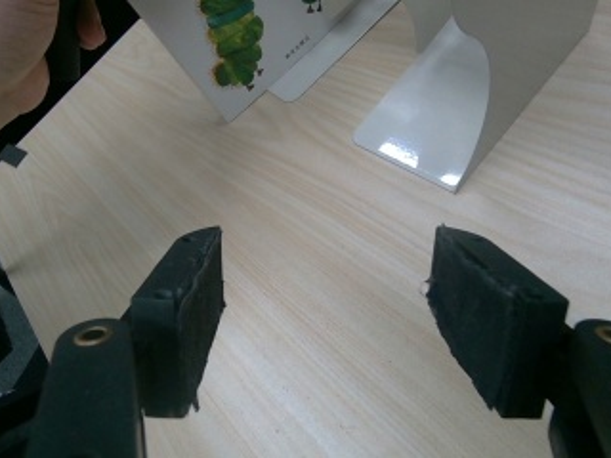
Out of the point at [401, 140] and the point at [547, 247], which is closer in?
The point at [547, 247].
Out of the point at [453, 382] and the point at [134, 138], which is closer in?
The point at [453, 382].
Out of the point at [75, 312] and the point at [163, 25], which is closer in?
The point at [163, 25].
